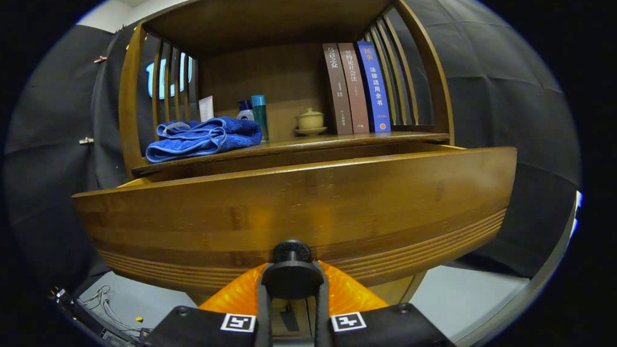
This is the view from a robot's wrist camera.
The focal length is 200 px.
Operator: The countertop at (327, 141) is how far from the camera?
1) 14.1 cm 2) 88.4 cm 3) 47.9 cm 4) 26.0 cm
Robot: 4)
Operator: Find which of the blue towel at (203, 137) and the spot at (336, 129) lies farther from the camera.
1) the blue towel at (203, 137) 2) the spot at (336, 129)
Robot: 2)
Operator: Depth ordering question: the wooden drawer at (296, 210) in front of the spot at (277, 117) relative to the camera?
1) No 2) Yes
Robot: 2)
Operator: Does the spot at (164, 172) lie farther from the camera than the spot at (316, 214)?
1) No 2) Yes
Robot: 2)
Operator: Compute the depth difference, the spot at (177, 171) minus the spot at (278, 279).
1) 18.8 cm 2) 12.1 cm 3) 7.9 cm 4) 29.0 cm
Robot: 1)
